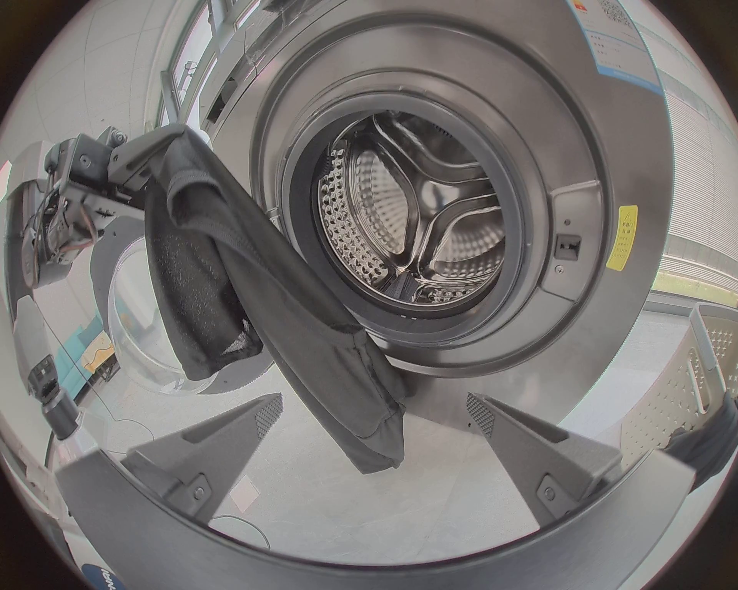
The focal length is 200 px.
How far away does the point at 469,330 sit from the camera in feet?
0.732

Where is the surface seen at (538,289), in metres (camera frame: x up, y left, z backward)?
(0.005, -0.157, -0.153)

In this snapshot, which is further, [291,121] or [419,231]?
[419,231]

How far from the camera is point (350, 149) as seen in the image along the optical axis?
0.421 metres

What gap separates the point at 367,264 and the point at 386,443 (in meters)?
0.438

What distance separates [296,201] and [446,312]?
28.0 cm

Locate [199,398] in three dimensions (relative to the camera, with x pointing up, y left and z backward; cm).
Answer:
(-47.8, 78.2, -67.3)

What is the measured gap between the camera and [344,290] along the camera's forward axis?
0.359 metres

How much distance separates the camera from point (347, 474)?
1.238ft

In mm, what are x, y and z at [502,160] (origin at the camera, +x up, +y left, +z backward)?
(99, -98, -114)

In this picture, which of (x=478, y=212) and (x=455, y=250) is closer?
(x=478, y=212)

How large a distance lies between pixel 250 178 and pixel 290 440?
2.121 ft

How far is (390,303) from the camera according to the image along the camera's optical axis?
0.365 meters

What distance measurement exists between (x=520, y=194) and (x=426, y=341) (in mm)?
212

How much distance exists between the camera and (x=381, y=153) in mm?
408

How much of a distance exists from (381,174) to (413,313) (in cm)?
35.0

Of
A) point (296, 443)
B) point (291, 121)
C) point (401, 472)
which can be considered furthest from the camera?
point (296, 443)

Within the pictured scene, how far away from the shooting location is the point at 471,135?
0.373ft

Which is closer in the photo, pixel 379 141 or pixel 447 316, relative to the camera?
pixel 447 316

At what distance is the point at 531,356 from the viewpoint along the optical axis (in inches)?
7.37

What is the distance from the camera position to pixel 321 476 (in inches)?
14.96

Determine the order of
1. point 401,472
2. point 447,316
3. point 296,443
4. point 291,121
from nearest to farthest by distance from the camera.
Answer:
point 291,121
point 447,316
point 401,472
point 296,443

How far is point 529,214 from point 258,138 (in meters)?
0.325
